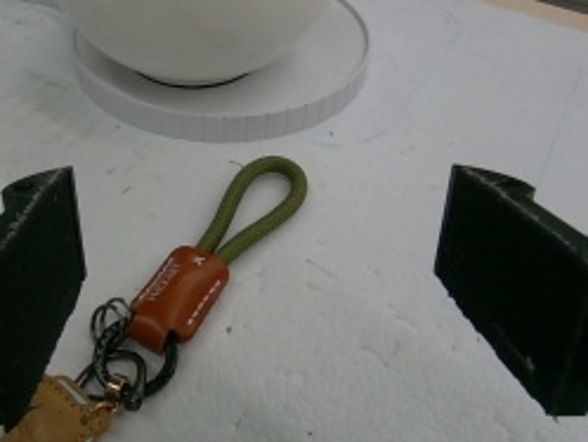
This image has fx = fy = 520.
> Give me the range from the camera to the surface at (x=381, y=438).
The surface at (x=381, y=438) lies at roughly 16.1 cm from the camera.
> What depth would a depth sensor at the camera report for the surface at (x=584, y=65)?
The distance between the lens and the surface at (x=584, y=65) is 32.7 cm.
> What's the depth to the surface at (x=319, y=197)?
The surface at (x=319, y=197) sits 22.7 cm from the camera.
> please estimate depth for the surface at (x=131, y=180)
From the viewpoint of this photo, the surface at (x=131, y=180) is 22.0 cm away.
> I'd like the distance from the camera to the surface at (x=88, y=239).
Looking through the camera, the surface at (x=88, y=239) is about 19.5 cm away.
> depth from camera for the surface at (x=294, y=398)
From the viewpoint of this photo, the surface at (x=294, y=398) is 16.5 cm away.
